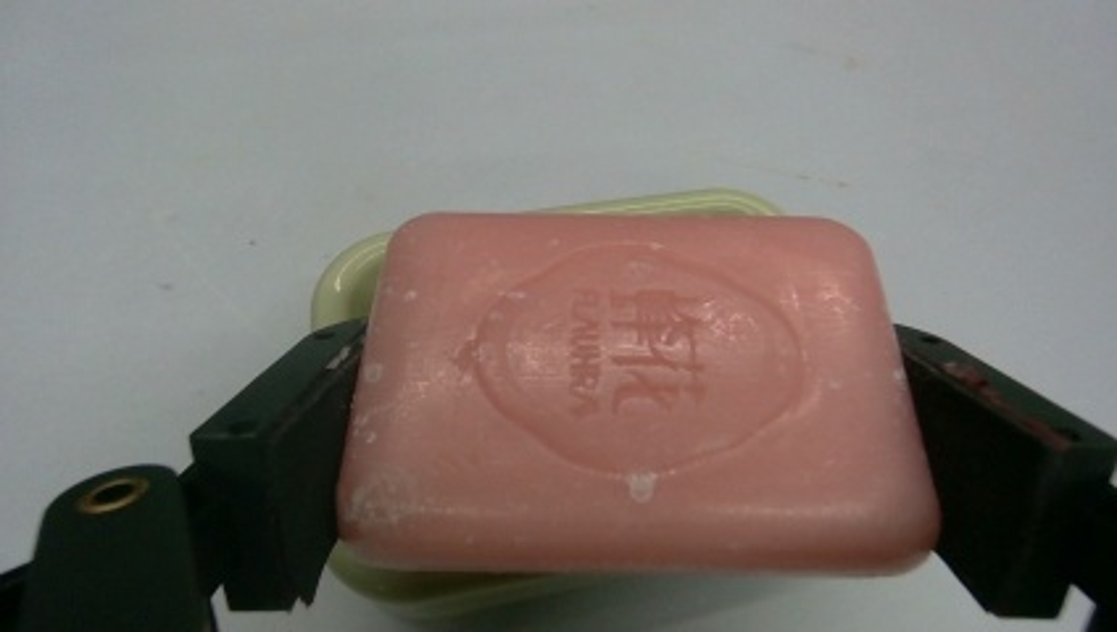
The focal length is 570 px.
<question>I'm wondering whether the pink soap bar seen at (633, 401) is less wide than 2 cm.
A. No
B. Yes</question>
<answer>A.</answer>
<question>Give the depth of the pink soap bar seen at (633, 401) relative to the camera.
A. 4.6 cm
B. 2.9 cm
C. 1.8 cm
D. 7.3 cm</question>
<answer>D.</answer>
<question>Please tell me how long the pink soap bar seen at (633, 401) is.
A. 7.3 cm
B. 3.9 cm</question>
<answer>A.</answer>
